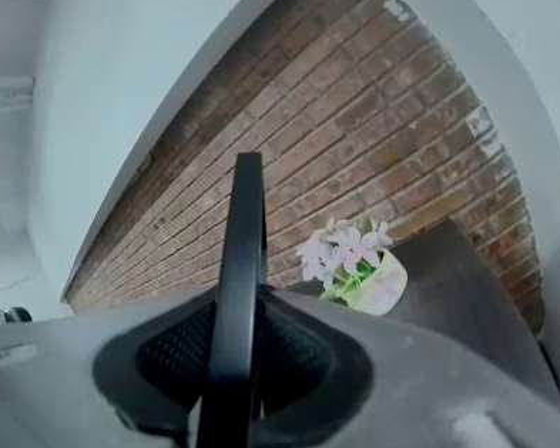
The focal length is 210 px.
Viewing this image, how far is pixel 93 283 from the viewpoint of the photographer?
1.615 metres

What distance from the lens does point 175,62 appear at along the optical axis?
15.79 inches

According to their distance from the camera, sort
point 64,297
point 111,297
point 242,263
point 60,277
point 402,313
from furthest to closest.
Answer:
1. point 64,297
2. point 60,277
3. point 111,297
4. point 402,313
5. point 242,263

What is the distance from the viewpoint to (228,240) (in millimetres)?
104

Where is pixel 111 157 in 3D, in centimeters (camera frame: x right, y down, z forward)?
(-62.9, -22.8, 62.7)

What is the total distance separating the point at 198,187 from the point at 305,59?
1.730 ft

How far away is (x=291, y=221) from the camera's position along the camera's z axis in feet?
2.071

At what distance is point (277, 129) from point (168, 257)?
0.758 meters

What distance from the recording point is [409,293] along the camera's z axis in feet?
1.269

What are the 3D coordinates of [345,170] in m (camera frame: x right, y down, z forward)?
(0.165, -0.128, 0.523)

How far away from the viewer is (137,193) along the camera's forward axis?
0.847 m

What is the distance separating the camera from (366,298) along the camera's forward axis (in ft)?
1.276

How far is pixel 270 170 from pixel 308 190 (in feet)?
0.396

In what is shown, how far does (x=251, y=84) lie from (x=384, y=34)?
1.179ft

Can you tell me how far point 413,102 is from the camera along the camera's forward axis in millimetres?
408

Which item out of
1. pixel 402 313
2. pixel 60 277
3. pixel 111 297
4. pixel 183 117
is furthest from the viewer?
pixel 60 277

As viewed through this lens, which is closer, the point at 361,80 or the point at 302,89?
the point at 361,80

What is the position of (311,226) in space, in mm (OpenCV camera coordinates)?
(88, 7, 615)

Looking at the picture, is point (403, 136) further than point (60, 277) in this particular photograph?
No

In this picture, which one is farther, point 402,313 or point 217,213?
point 217,213

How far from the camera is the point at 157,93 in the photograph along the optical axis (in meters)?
0.455

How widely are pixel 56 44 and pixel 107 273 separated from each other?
1.615 meters

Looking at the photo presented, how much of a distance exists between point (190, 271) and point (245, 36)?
0.906m
